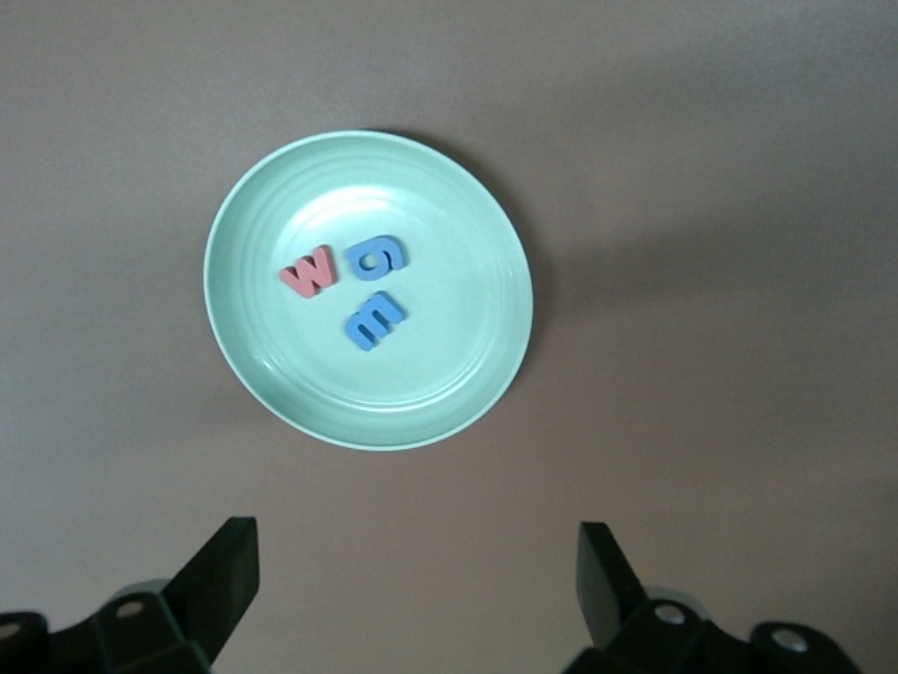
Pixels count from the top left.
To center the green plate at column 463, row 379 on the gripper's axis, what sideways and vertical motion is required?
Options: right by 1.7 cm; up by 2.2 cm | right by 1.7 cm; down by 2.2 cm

right by 1.7 cm; up by 2.2 cm

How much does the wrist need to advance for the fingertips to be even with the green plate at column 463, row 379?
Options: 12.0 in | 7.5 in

7.5 in

